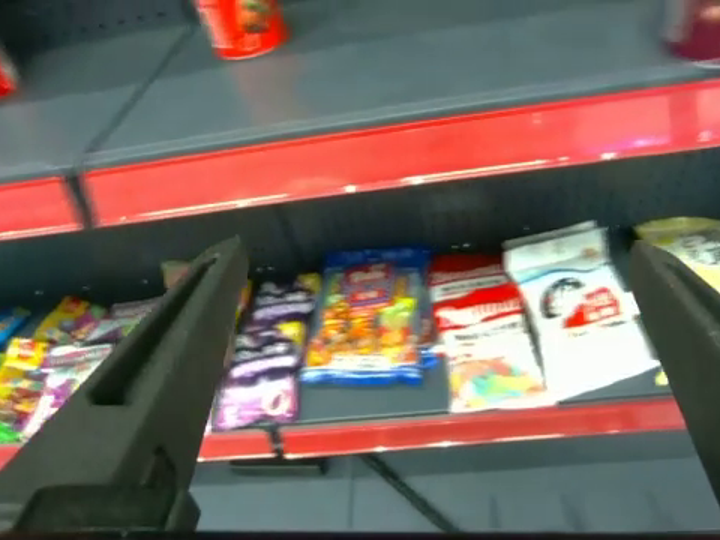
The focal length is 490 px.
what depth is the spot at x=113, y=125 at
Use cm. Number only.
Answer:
40.9
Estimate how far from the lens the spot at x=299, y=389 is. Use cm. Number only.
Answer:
67.2
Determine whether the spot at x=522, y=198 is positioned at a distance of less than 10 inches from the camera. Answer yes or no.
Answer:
no
